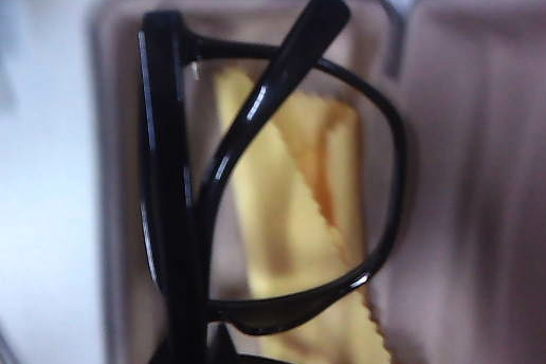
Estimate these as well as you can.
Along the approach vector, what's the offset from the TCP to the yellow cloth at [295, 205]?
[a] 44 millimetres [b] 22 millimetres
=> b
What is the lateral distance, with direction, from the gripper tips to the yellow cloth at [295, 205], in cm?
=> 2.0 centimetres right
